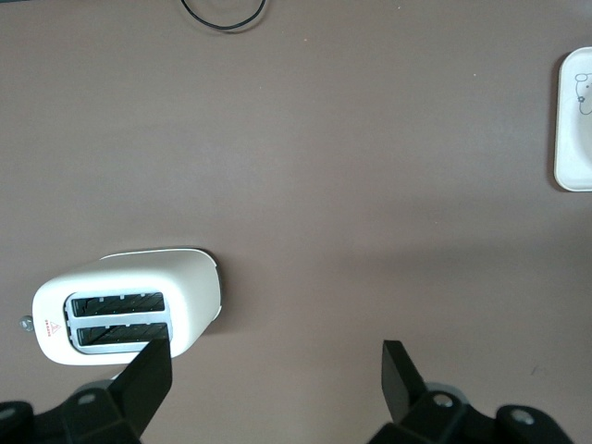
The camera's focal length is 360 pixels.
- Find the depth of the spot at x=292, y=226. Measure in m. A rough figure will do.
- Its depth is about 0.61 m.
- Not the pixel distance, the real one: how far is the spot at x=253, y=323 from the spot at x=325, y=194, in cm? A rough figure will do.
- Best guess: 26 cm.
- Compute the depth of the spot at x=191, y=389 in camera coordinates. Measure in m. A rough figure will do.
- 0.65 m from the camera.
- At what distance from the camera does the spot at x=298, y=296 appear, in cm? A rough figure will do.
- It's about 62 cm away.
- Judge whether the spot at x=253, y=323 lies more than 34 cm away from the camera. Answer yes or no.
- Yes
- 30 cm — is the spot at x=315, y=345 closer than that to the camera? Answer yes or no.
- No
